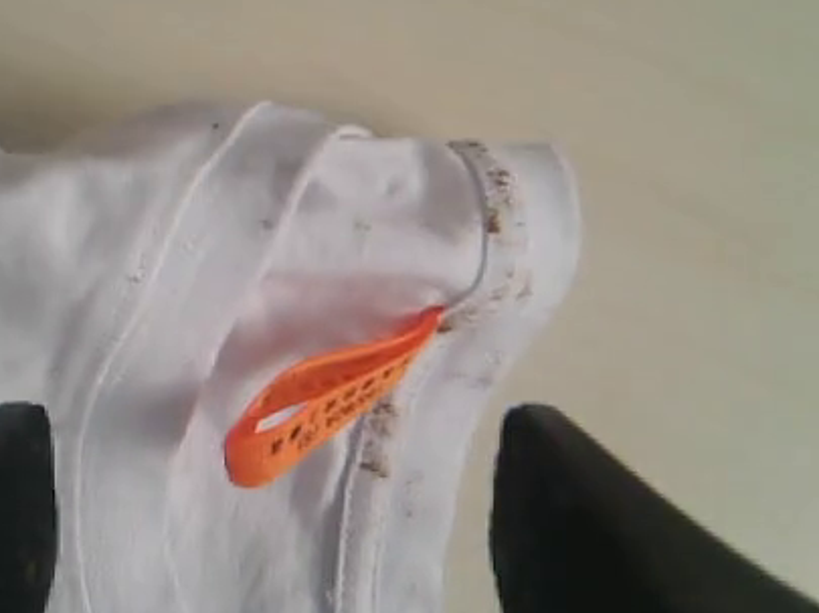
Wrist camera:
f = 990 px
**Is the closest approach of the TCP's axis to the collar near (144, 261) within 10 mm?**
Nope

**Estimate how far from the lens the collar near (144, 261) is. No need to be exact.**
It's about 178 mm away.

